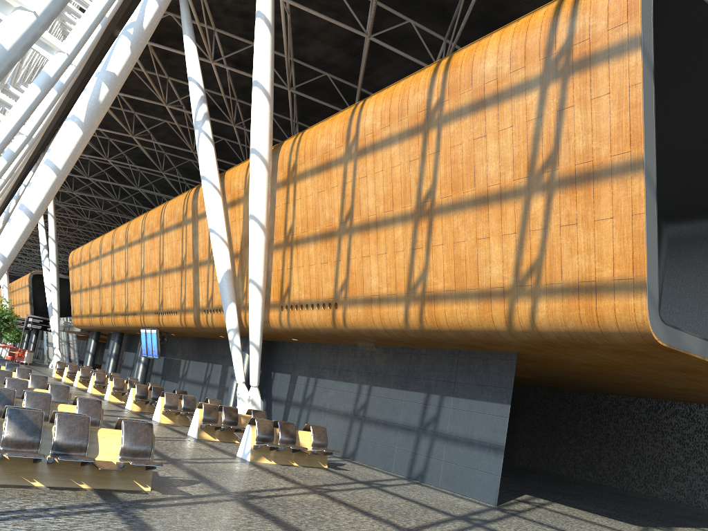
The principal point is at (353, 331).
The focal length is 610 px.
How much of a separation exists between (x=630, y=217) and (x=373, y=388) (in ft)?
28.5

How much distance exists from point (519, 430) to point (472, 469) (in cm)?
1305

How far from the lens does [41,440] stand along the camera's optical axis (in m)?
7.44

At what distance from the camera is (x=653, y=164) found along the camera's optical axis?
8.23 m

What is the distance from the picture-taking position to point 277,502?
340 inches

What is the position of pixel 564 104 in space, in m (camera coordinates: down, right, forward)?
(-3.37, 3.11, 9.02)

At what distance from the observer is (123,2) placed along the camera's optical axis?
71.2 feet

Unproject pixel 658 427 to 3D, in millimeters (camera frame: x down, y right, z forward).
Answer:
(3183, 10103, 20221)

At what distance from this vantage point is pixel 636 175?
8.17 meters

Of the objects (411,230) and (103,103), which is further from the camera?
(103,103)

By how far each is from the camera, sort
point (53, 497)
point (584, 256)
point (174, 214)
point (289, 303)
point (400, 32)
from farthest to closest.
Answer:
point (400, 32) > point (174, 214) > point (289, 303) > point (584, 256) > point (53, 497)

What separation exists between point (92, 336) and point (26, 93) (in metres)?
38.5

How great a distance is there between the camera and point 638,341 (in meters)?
8.57

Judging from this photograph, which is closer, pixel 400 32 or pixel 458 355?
pixel 458 355

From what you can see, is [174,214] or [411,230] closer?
[411,230]

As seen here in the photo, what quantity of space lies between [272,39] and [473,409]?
1048 cm

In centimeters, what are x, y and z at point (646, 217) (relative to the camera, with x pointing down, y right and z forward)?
(-153, 390, 814)

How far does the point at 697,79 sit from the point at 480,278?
5512mm

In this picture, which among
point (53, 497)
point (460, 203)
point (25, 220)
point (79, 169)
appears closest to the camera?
point (53, 497)

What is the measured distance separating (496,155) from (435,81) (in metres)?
2.21

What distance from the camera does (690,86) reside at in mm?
11395

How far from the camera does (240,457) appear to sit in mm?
12773

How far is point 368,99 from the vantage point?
13221 millimetres
